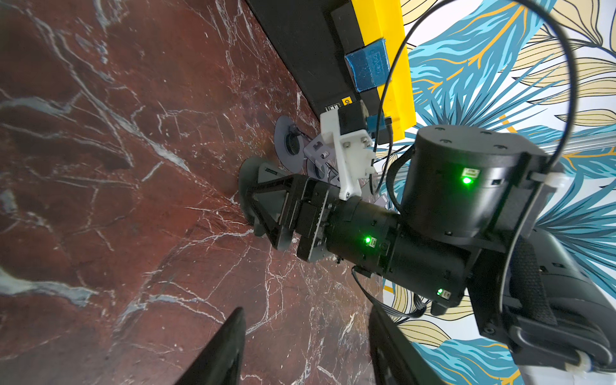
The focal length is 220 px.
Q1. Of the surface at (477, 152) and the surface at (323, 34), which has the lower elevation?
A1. surface at (323, 34)

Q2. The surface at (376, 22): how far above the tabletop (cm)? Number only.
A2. 15.3

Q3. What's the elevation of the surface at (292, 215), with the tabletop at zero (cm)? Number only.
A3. 8.0

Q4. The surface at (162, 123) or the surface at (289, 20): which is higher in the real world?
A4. surface at (289, 20)

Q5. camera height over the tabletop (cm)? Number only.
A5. 18.5

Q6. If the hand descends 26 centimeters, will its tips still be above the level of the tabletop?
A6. No.

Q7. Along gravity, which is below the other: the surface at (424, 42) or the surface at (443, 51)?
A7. surface at (424, 42)

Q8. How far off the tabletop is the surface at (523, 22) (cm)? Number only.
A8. 39.2

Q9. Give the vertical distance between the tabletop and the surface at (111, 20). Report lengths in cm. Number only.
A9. 0.0

